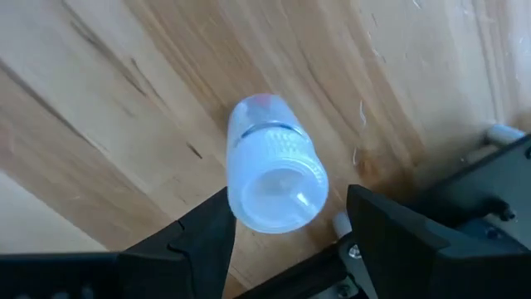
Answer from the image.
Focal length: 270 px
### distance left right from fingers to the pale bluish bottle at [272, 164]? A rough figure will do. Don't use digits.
left ten millimetres

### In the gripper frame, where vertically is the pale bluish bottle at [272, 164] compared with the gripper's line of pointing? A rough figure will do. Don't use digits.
up twenty-four millimetres

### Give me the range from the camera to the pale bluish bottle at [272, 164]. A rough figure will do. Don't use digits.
seventy-eight millimetres

